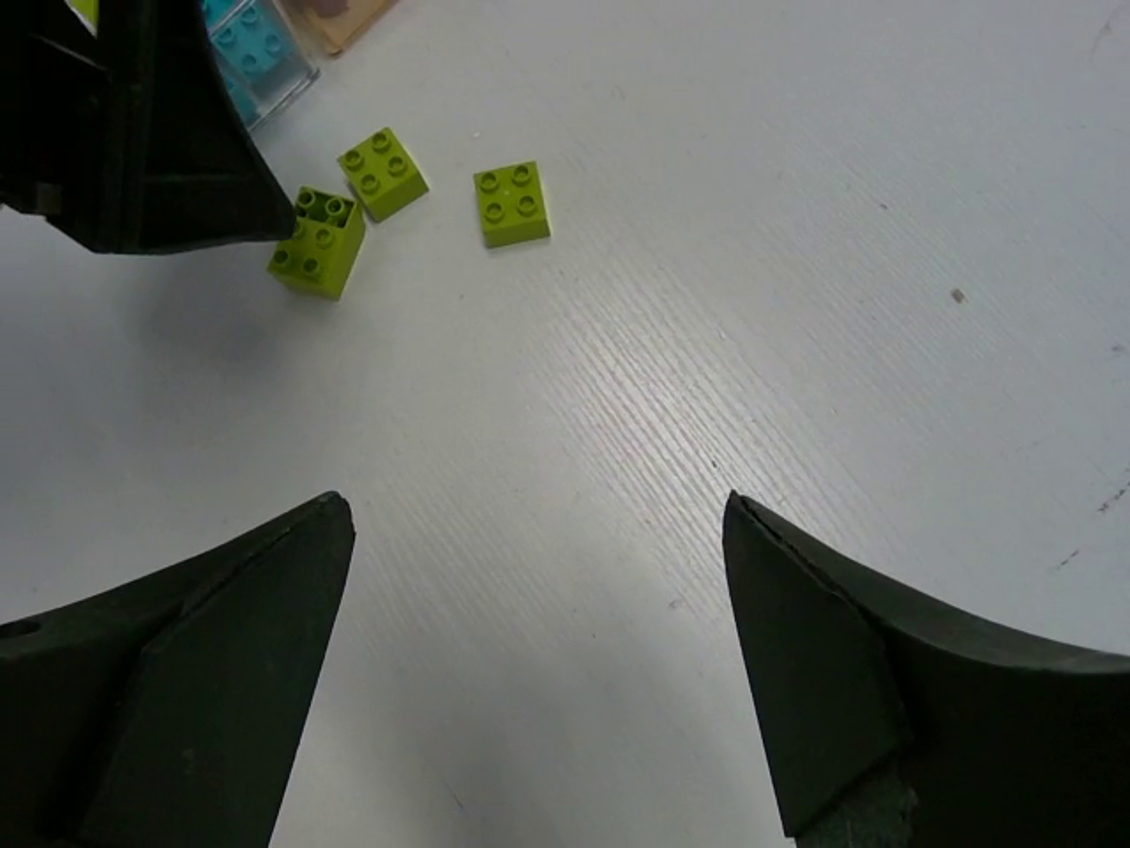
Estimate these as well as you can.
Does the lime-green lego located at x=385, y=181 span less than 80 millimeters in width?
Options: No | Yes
Yes
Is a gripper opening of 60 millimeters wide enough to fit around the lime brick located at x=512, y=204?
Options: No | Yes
Yes
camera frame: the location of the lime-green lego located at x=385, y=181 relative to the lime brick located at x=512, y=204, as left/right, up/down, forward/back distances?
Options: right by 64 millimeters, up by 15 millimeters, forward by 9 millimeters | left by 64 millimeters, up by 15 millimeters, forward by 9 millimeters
left by 64 millimeters, up by 15 millimeters, forward by 9 millimeters
